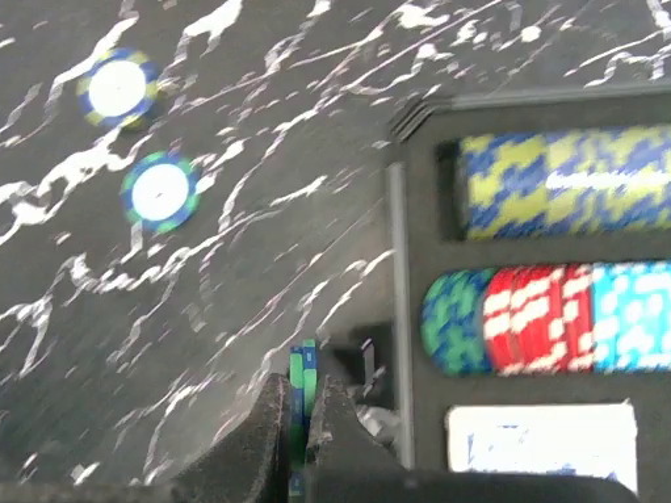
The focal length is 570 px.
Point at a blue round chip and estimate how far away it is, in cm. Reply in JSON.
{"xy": [160, 196], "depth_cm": 30.8}
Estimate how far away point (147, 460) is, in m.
0.304
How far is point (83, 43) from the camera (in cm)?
32.0
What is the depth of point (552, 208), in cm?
21.7
